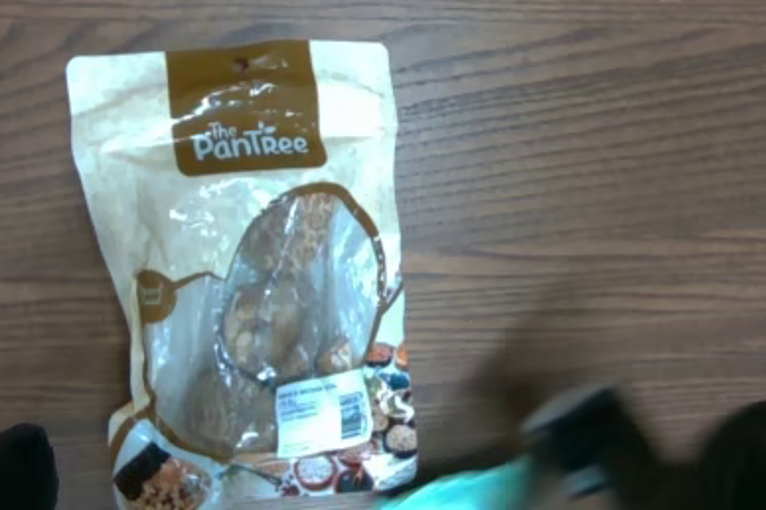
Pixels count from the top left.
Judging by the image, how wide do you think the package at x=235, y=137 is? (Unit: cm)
Approx. 13.4 centimetres
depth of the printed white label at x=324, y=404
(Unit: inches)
Approx. 12.4 inches
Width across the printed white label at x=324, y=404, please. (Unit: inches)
Approx. 1.8 inches
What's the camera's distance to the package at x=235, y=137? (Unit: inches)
Approx. 11.7 inches
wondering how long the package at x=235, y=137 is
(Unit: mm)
Approx. 217 millimetres
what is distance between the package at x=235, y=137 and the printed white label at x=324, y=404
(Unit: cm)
Approx. 13.5 centimetres
